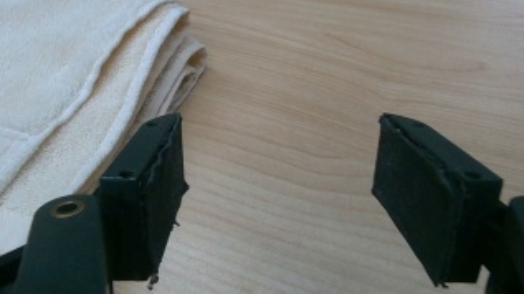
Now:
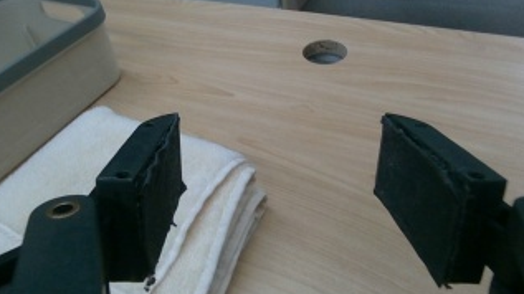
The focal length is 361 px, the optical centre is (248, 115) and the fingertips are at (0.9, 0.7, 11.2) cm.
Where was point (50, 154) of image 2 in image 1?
out of view
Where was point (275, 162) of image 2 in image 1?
[218, 27]
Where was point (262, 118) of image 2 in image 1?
out of view
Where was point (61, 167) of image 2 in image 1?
out of view
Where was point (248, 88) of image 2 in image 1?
out of view
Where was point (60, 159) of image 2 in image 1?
out of view
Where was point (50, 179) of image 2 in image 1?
out of view
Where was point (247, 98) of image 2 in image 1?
out of view
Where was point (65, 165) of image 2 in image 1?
out of view
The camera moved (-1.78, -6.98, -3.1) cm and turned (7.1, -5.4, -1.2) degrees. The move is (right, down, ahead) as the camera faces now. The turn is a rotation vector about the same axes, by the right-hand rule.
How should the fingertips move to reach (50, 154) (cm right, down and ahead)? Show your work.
In image 1: out of view, so can't triangulate
Estimated depth ~ 24.9 cm
Right of the camera = (x - centre x) * depth / focal length = (50 - 248) * 24.9 / 361 = -13.7 cm
Down from the camera = (y - centre y) * depth / focal length = (154 - 115) * 24.9 / 361 = 2.7 cm
Offset = (right, down, depth) - fingertips = (-13.7, 2.7, 24.9) - (0.9, 0.7, 11.2) = (-14.6, 2.0, 13.7) cm
Would closing now pinch that exact spot? no
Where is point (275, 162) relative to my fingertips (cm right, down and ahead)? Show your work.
In image 1: (218, 27)
Lens distortion: small
With the camera's turn undone = (218, 27) rotated by (-7.1, 5.4, 1.2) degrees = (254, 73)
Shift in y = 73 - 162 = -89 px
Pixels from centre = 73 - 115 = -42 px
Depth = (focal length * move down - pixels from centre * move ahead) / shift = (361 * (-6.98) - (-42) * (-3.1)) / (-89) = (-2519.78 - 130.2) / (-89) = -2649.98 / (-89) = 29.8 cm
Right of the camera = (x - centre x) * depth / focal length = (275 - 248) * 29.8 / 361 = 2.2 cm
Down from the camera = (y - centre y) * depth / focal length = (162 - 115) * 29.8 / 361 = 3.9 cm
Offset = (right, down, depth) - fingertips = (2.2, 3.9, 29.8) - (0.9, 0.7, 11.2) = (1.3, 3.2, 18.6) cm
Would closing now pinch that exact spot? no
